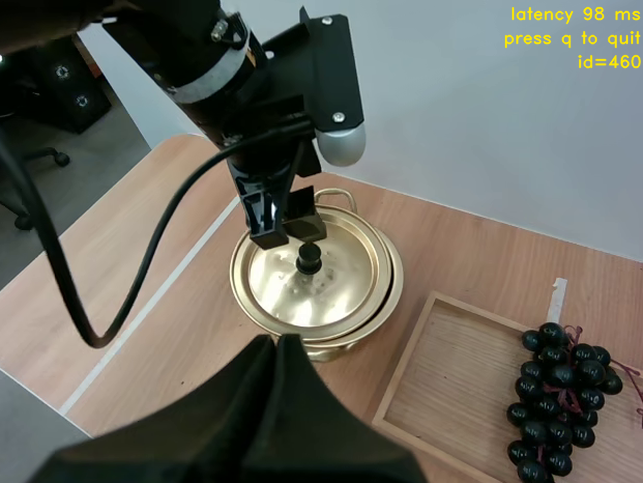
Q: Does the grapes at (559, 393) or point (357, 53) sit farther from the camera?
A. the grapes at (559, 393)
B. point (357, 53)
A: B. point (357, 53)
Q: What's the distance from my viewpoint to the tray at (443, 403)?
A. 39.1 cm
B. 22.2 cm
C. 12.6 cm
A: A. 39.1 cm
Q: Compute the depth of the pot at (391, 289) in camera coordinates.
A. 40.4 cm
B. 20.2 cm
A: A. 40.4 cm
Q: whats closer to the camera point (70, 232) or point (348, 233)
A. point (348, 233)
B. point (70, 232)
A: A. point (348, 233)
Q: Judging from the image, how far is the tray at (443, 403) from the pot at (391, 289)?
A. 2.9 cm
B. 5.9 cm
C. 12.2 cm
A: C. 12.2 cm
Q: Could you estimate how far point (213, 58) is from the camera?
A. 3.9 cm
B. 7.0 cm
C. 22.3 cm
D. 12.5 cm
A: C. 22.3 cm
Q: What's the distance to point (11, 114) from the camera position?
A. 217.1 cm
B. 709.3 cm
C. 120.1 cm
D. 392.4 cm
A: A. 217.1 cm
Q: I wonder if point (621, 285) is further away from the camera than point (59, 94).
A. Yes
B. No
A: B. No
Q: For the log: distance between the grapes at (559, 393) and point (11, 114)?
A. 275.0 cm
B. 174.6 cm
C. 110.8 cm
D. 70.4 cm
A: A. 275.0 cm
